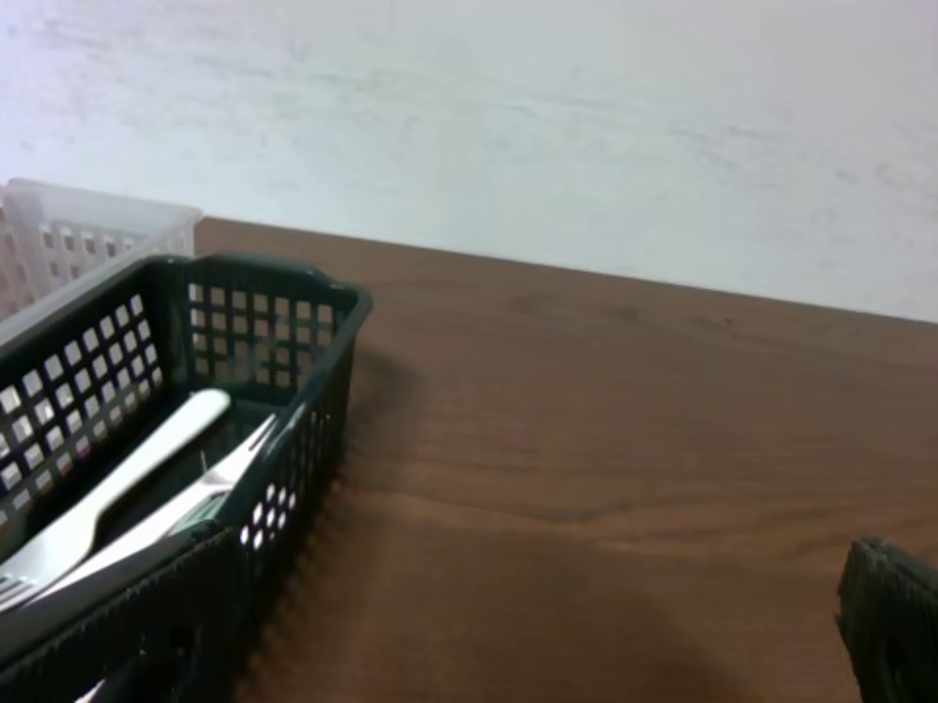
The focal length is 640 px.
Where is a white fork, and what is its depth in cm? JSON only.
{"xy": [49, 555], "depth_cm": 26.3}
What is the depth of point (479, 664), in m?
0.260
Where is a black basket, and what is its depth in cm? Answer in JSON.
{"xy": [233, 323], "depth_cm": 35.4}
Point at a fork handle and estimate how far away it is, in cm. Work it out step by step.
Position in the image: (206, 403)
Edges: (90, 512), (221, 391)
Apparent size = sqrt((221 - 90)**2 + (512 - 391)**2) = 178 px
Real size ~ 9.6 cm
Depth = focal length * real size / apparent size = 640 * 9.6 / 178 = 34.5 cm
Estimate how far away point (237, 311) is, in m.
0.351
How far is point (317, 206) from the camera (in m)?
0.592
